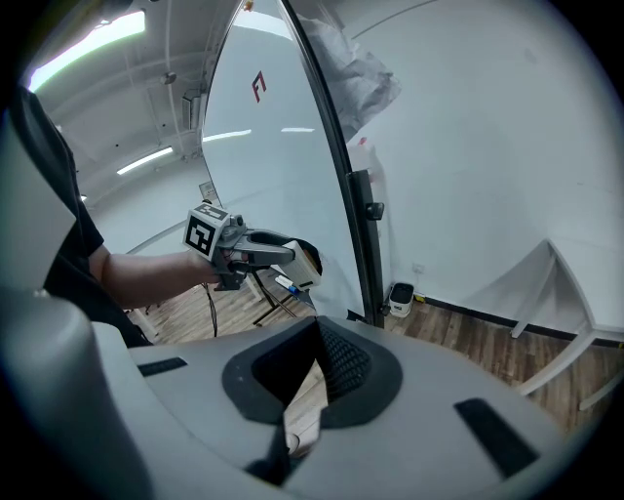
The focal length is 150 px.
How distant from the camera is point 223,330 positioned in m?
1.508

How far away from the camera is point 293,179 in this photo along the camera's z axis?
11.00 inches

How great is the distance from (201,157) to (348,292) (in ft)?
17.405

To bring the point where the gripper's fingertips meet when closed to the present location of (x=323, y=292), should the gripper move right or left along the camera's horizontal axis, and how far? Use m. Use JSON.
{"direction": "right", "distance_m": 0.027}

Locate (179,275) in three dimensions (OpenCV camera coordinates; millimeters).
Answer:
(-252, 55, 217)

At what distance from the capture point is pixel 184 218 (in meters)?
3.347

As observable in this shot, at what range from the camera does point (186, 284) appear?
0.230m

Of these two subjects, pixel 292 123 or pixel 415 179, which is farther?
pixel 415 179

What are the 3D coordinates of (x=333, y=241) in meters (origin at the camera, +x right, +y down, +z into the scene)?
(0.039, -0.010, 0.284)

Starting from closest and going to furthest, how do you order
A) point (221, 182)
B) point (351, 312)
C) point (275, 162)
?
point (275, 162)
point (351, 312)
point (221, 182)

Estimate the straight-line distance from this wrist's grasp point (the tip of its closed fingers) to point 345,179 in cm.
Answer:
18.1

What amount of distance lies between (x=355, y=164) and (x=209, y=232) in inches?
39.54

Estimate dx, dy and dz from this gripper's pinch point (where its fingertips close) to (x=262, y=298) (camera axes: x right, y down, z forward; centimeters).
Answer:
(-69.4, 65.5, 178.7)

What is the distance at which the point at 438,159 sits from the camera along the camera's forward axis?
2.051ft

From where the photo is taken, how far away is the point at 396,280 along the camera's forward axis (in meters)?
1.240

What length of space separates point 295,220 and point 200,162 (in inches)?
199.91

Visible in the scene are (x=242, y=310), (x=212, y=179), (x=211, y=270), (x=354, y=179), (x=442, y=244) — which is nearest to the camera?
(x=354, y=179)

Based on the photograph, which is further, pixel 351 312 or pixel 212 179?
pixel 212 179

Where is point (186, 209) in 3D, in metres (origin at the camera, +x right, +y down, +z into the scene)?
(-3.619, -1.057, 3.352)

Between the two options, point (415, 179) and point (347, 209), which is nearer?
point (347, 209)

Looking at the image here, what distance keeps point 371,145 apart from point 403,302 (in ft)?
3.888

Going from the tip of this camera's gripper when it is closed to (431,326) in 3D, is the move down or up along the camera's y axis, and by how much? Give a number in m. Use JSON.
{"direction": "down", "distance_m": 0.574}

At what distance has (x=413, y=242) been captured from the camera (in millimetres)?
982

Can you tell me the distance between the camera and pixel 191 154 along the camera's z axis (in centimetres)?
305.8

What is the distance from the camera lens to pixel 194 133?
233.9 centimetres

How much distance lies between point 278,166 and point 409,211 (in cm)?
96.8

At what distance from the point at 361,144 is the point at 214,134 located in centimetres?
88.2
